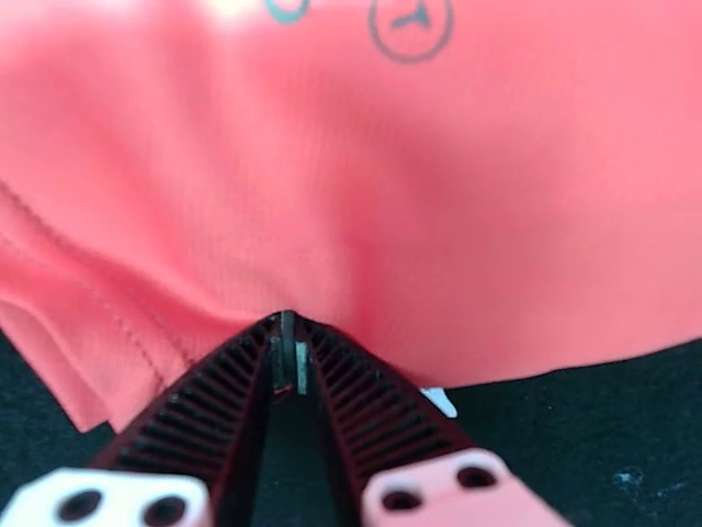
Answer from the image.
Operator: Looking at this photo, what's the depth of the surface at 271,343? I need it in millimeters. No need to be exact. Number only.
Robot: 115
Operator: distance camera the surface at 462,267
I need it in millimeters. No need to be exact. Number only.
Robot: 122
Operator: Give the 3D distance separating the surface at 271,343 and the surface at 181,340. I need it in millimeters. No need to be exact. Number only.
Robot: 27
